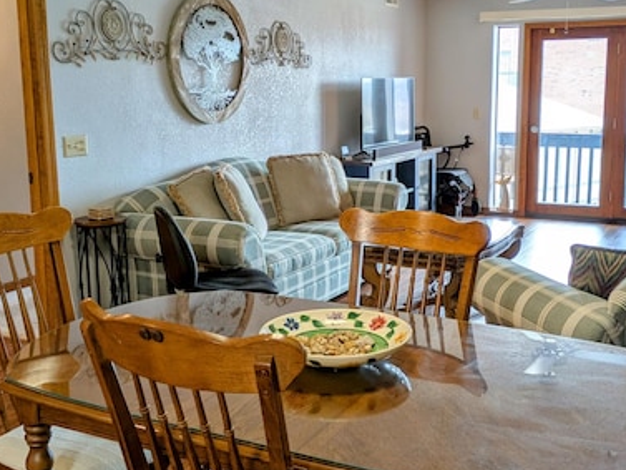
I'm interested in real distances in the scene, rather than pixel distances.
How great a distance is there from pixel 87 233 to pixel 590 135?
5.40 meters

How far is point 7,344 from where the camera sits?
4.26 metres

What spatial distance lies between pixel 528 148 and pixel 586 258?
221 inches

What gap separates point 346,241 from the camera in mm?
4711

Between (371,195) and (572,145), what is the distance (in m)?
3.29

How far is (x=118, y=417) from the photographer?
136 cm

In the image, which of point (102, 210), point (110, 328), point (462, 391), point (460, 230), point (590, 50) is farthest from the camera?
point (590, 50)

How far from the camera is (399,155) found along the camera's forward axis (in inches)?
261

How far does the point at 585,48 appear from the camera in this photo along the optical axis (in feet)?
24.2

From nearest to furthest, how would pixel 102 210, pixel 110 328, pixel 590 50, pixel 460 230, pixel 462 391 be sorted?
pixel 110 328 → pixel 462 391 → pixel 460 230 → pixel 102 210 → pixel 590 50

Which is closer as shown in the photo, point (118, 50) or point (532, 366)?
point (532, 366)

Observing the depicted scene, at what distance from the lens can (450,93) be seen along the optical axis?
8050mm

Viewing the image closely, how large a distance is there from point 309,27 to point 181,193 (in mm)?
2249

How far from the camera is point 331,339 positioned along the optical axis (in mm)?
1753

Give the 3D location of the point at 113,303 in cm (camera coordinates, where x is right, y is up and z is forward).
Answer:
(-106, -36, 415)

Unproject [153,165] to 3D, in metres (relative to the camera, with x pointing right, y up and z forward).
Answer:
(-0.95, 0.42, 4.57)

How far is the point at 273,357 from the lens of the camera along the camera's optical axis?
1.12 metres

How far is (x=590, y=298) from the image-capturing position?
7.50ft

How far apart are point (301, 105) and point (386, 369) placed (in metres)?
4.41

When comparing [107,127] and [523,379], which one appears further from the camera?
[107,127]

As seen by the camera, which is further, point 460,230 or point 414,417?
point 460,230

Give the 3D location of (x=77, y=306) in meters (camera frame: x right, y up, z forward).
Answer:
(-1.29, -0.39, 4.26)

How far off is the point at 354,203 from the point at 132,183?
1.65m
